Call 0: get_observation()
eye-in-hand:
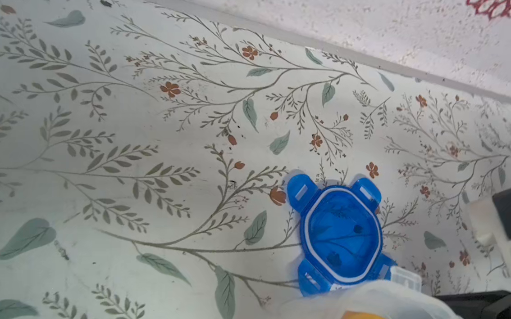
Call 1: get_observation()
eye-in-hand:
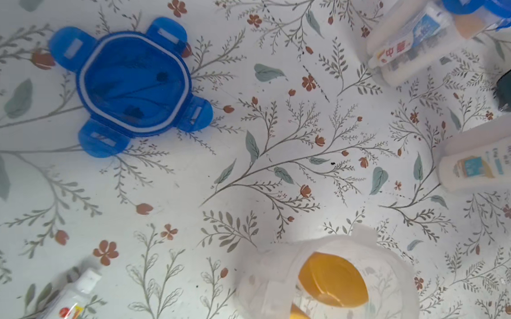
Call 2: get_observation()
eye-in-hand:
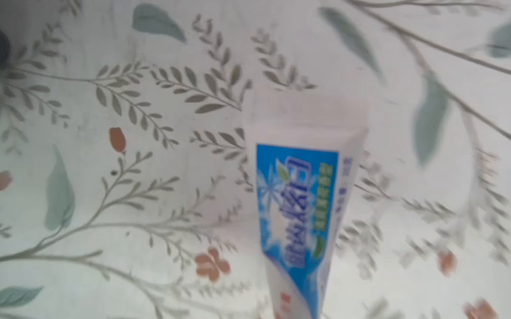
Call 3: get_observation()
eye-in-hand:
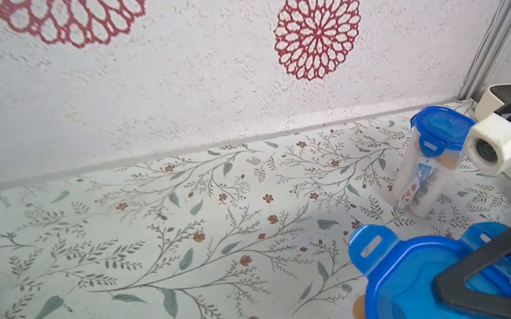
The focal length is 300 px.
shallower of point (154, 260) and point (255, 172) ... point (154, 260)
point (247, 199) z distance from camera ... 18.7 inches
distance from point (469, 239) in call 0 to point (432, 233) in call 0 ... 2.2 inches
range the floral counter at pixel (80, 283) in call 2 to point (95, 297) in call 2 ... 0.3 inches
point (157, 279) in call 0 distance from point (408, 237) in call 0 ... 9.1 inches
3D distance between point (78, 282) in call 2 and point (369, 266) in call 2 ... 4.8 inches
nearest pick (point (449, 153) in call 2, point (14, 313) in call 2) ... point (449, 153) in call 2
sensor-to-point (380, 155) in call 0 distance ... 12.4 inches
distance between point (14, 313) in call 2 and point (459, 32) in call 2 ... 8.5 inches
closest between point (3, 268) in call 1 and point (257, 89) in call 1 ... point (3, 268) in call 1
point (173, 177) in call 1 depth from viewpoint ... 10.6 inches
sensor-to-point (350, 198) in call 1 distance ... 11.7 inches
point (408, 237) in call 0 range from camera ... 11.2 inches
